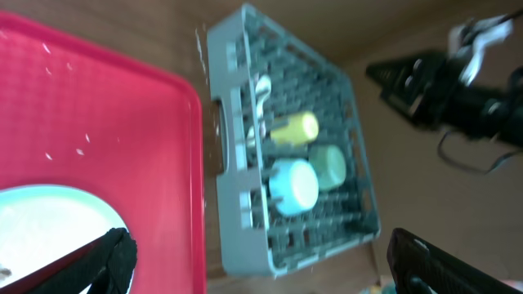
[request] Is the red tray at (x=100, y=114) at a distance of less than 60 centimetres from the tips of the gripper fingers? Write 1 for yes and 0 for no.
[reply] 1
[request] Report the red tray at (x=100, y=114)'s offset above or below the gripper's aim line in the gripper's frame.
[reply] down by 4.4 centimetres
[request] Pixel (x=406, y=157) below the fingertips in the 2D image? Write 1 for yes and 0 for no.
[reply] 0
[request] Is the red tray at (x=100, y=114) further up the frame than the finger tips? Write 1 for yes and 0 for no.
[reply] 1
